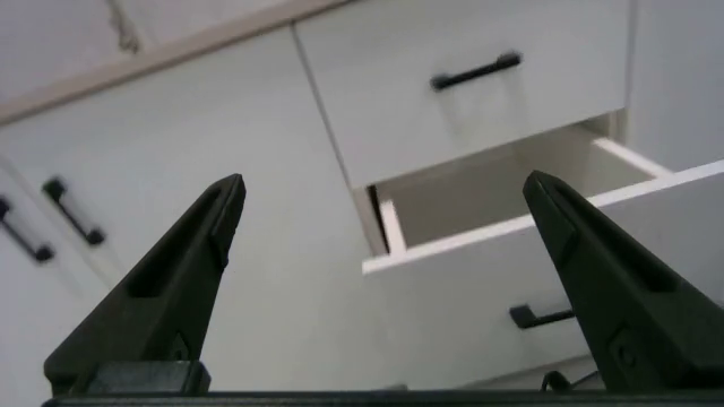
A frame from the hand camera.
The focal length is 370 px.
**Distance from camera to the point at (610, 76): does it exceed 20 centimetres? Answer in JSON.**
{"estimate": true}

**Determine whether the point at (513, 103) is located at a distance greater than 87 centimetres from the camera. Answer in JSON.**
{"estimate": false}

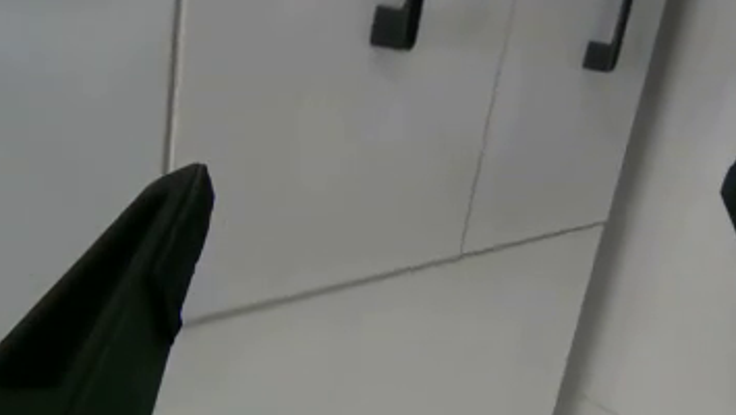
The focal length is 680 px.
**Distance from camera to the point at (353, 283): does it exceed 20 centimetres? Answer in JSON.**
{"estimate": true}

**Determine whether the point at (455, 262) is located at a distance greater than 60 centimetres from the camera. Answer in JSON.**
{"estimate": false}

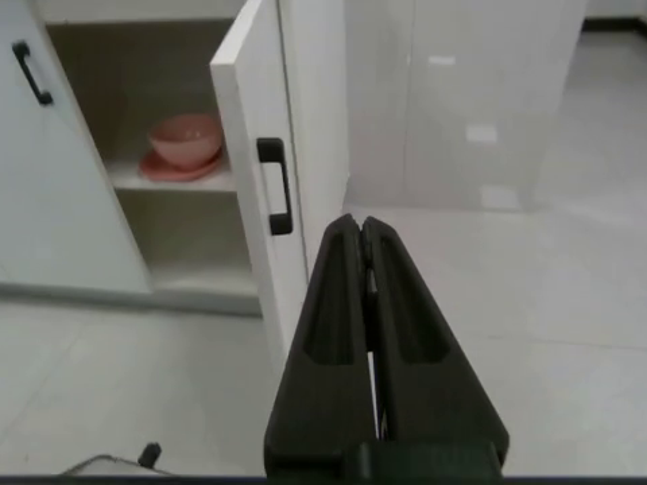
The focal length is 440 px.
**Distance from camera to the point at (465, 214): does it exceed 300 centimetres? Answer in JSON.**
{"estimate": false}

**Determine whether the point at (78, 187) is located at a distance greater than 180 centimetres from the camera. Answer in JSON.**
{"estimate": false}

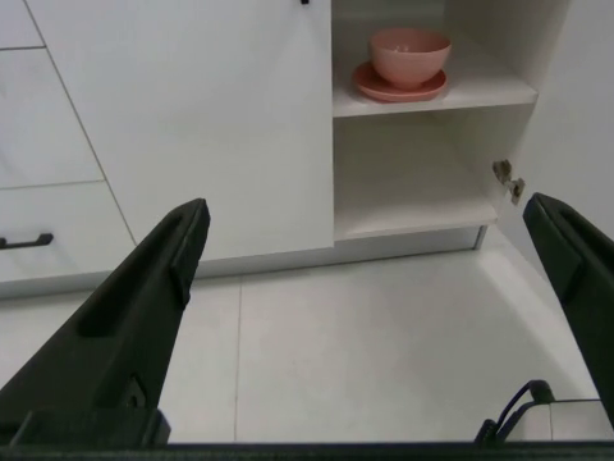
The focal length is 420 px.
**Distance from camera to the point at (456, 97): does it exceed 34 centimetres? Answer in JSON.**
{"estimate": true}

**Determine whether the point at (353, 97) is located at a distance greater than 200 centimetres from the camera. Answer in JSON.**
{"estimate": false}

